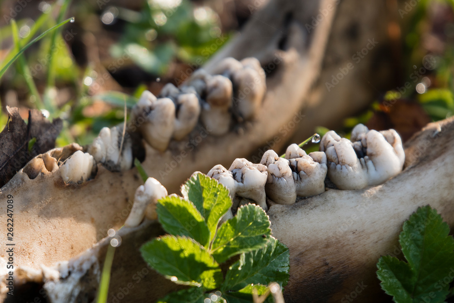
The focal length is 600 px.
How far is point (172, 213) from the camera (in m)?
0.16
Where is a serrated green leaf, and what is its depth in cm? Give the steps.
Position in the image: (182, 261)
Edge pixels: (144, 245), (222, 278)
Size in pixels = √((222 − 144)² + (278 − 245)²) = 85 px
Physical size ≈ 2.3 cm
Depth = focal length × physical size ÷ size in pixels = 600 × 2.3 ÷ 85 = 16.2 cm
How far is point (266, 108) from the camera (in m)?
0.24
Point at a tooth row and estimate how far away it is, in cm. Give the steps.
Position in the image: (316, 168)
Edge pixels: (209, 176), (403, 150)
Size in pixels = √((403 − 209)² + (176 − 150)²) = 196 px
Physical size ≈ 6.1 cm
Depth = focal length × physical size ÷ size in pixels = 600 × 6.1 ÷ 196 = 18.7 cm
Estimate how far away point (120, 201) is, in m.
0.21
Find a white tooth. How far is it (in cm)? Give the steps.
Position in the image: (218, 105)
Edge pixels: (215, 135), (219, 75)
Size in pixels = √((219 − 215)² + (135 − 75)²) = 60 px
Physical size ≈ 2.2 cm
Depth = focal length × physical size ÷ size in pixels = 600 × 2.2 ÷ 60 = 22.0 cm
